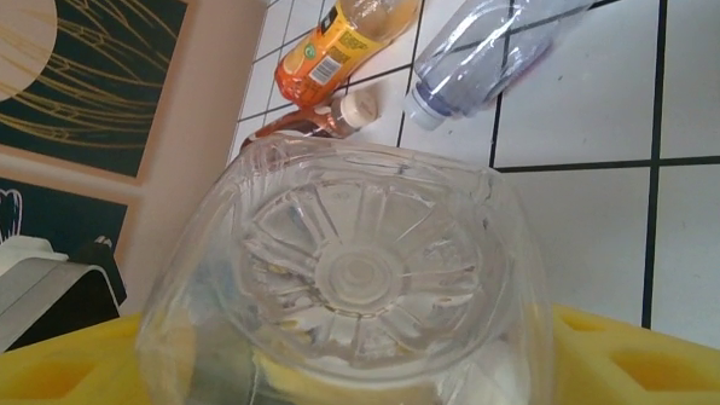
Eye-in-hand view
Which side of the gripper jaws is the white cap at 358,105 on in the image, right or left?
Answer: right
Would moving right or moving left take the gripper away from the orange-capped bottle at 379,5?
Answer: left
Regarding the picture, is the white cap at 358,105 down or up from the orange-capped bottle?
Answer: down
